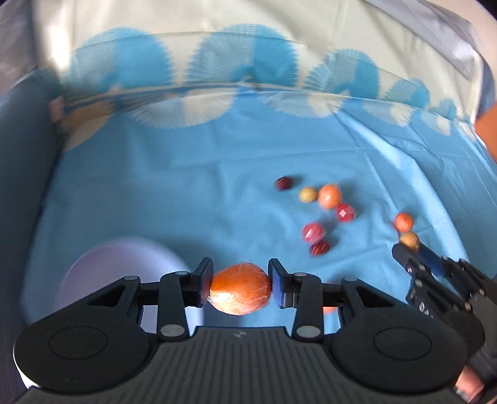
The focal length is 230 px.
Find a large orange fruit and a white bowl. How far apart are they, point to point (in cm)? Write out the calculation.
Large orange fruit: at (240, 289), depth ~ 12.0 cm
White bowl: at (102, 267), depth ~ 26.1 cm
Gap across the image ~ 18.9 cm
Depth gap = 26.1 - 12.0 = 14.1 cm
Straight-line distance = sqrt(gap across the image**2 + depth gap**2) = sqrt(18.9**2 + 14.1**2) = 23.6 cm
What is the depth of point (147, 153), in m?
0.391
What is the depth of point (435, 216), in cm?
36.2
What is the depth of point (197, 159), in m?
0.395
